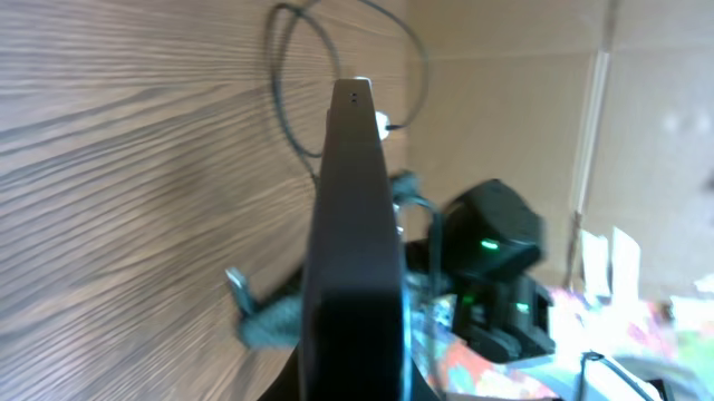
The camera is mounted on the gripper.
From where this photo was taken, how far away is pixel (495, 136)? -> 93.4 cm.
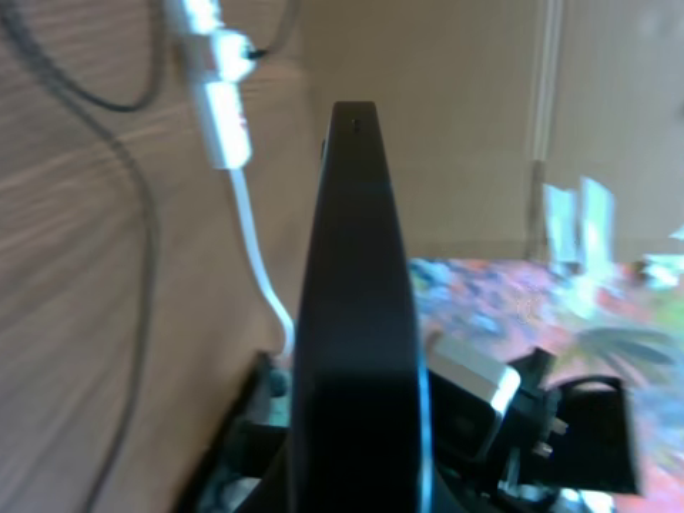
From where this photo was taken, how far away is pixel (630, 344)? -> 106.2 cm.
